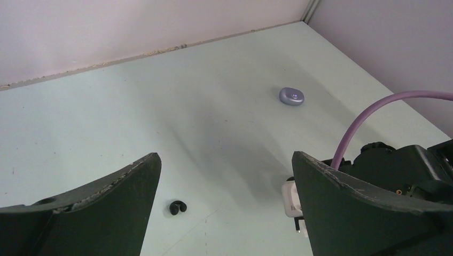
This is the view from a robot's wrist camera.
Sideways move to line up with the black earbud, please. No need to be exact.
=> 0.08m to the left
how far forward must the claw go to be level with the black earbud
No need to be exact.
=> 0.06m
